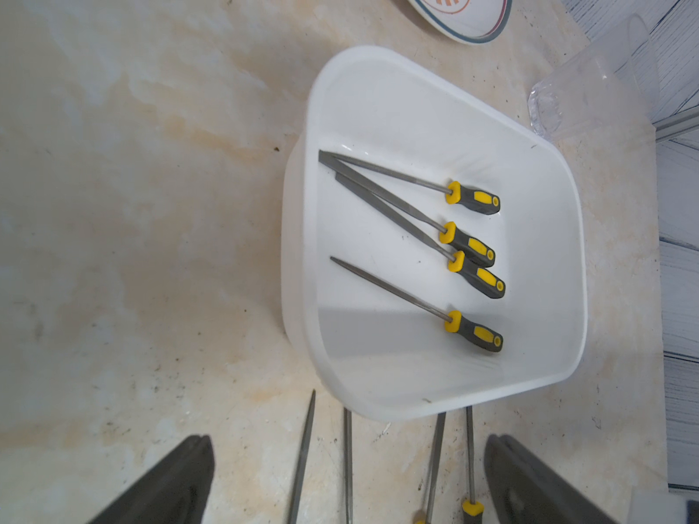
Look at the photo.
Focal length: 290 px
Farther one, point [329, 190] or point [145, 109]?
1. point [329, 190]
2. point [145, 109]
1
What is the true 3D distance from point [329, 190] to point [540, 417]?
1. 32.3 cm
2. 47.8 cm
1
Is point [403, 160] farther from the camera than point [540, 417], or is it the other way around?
1. point [540, 417]
2. point [403, 160]
1
Does point [673, 323] appear closer to the camera than point [108, 425] in this picture?
1. No
2. Yes
1
How far into the scene is point [469, 163], counting from the camera?
1. 16.4 cm
2. 23.4 cm
3. 11.5 cm
2
